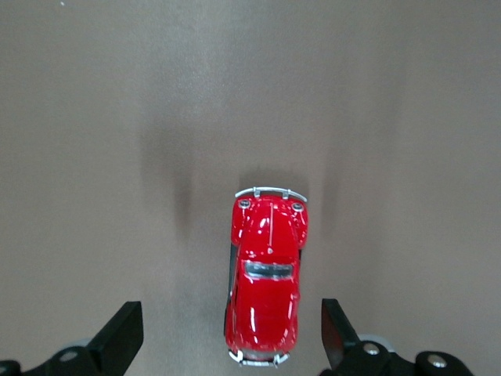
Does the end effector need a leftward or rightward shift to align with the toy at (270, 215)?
With respect to the fingers, the toy at (270, 215) is located on the right.

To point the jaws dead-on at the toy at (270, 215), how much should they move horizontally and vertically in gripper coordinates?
The sideways and vertical offset from the gripper's axis to the toy at (270, 215) is 2.0 cm right and 4.8 cm up.

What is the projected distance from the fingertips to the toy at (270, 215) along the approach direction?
The toy at (270, 215) lies ahead of the gripper tips, along the gripper axis, by 0.7 cm.

